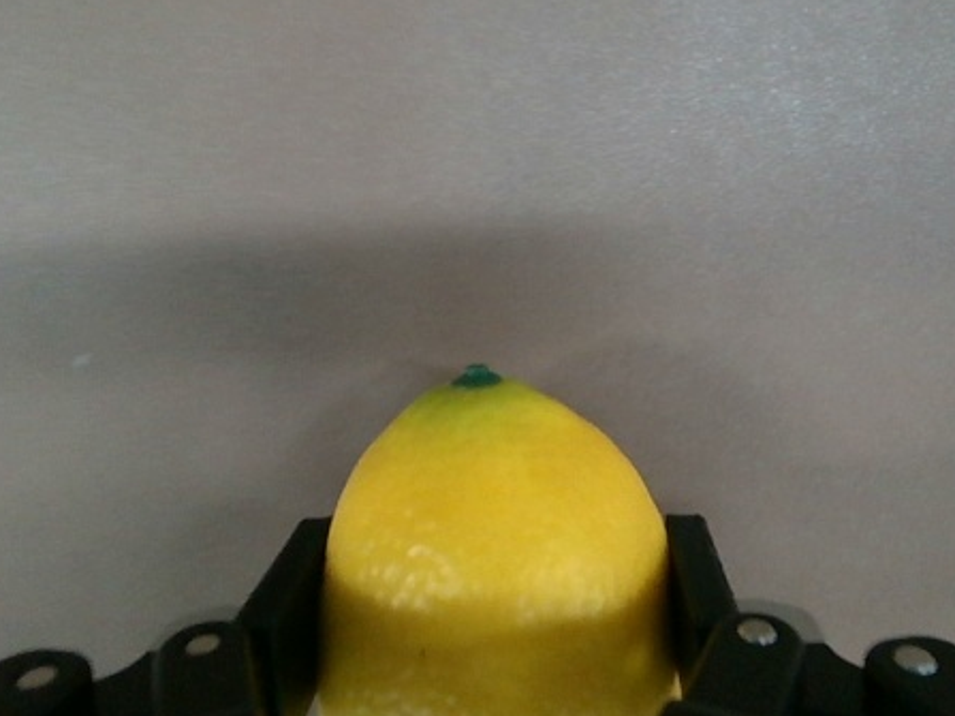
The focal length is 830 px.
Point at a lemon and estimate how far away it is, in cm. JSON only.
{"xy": [496, 563], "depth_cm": 11.6}
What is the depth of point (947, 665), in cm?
10.3
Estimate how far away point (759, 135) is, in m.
0.175
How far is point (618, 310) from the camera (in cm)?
17.7
